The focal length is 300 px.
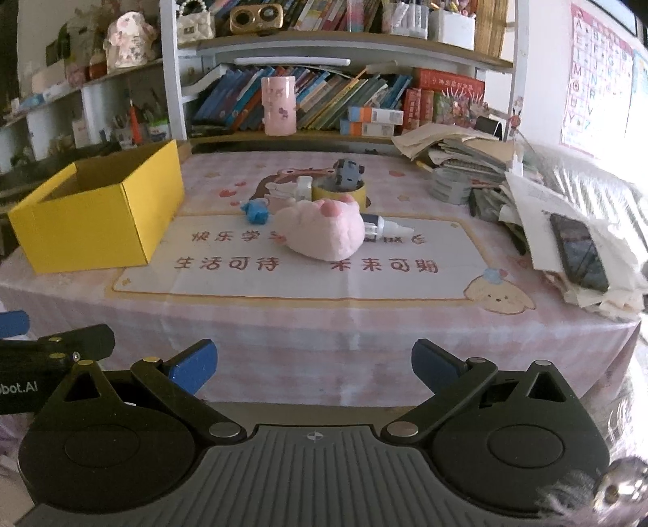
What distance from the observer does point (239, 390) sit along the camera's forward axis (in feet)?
1.200

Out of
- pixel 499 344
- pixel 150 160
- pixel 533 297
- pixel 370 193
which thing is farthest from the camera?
pixel 370 193

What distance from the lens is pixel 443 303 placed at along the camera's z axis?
0.316 meters

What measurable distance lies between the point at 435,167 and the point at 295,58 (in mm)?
467

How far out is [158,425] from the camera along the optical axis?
53mm

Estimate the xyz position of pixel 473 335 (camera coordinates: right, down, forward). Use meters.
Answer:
(0.171, 0.070, 0.285)

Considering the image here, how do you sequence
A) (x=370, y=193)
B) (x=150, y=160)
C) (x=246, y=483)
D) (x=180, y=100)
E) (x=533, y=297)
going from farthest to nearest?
(x=180, y=100), (x=370, y=193), (x=150, y=160), (x=533, y=297), (x=246, y=483)

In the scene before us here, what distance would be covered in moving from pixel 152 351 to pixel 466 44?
0.928 meters

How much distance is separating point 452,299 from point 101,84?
1.269 m

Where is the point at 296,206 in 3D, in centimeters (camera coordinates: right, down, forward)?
(-1.9, -7.4, 35.0)

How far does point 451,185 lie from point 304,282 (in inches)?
14.02

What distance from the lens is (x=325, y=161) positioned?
0.694 meters

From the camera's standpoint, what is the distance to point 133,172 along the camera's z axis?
0.318 m

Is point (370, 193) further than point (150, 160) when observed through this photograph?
Yes

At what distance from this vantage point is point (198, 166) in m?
0.686

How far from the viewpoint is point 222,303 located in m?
0.315

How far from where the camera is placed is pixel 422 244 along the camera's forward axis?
41.0cm

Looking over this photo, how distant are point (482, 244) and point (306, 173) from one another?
1.255ft

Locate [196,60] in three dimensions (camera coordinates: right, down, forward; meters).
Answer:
(-0.391, -0.704, 0.785)

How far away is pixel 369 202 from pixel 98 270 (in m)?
0.449

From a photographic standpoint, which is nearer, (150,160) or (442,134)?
(150,160)

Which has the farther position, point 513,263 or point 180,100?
point 180,100

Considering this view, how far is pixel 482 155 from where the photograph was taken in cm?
54.9
